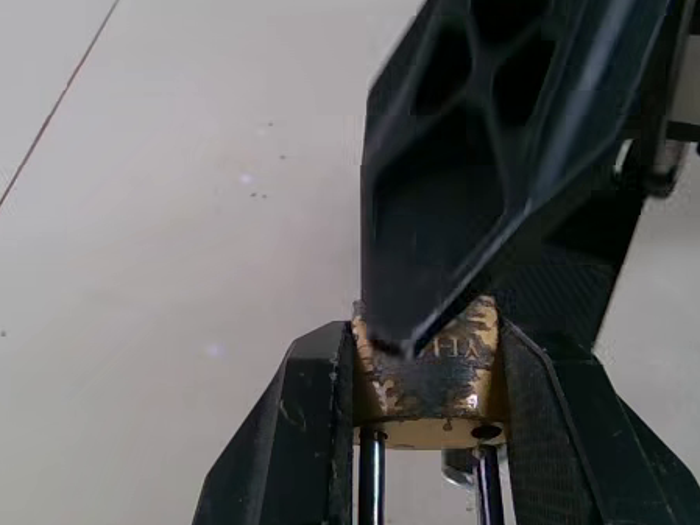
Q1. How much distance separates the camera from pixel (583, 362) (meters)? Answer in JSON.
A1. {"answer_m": 0.074}

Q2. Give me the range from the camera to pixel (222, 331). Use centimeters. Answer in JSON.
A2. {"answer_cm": 21.8}

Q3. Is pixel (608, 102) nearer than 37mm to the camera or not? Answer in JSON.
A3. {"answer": false}

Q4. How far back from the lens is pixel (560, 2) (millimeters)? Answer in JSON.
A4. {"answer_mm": 76}

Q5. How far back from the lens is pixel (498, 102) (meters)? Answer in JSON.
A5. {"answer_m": 0.074}

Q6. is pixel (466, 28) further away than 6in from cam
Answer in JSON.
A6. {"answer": false}

